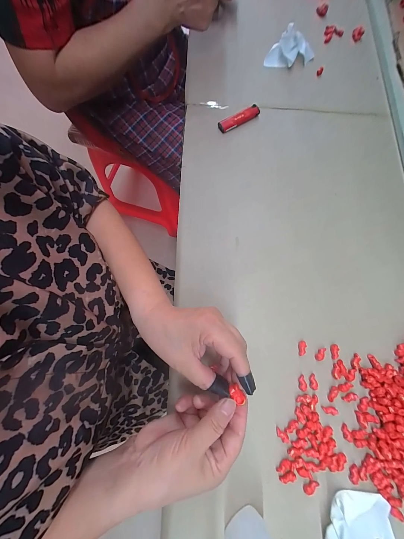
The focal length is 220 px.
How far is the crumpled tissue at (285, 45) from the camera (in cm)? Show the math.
Edges: (265, 56), (314, 56)
Physical size ≈ 8.7 cm
Size in the image = 314 - 265 = 49 px
Depth = focal length × physical size / size in the image = 220 × 8.7 / 49 = 39.1 cm
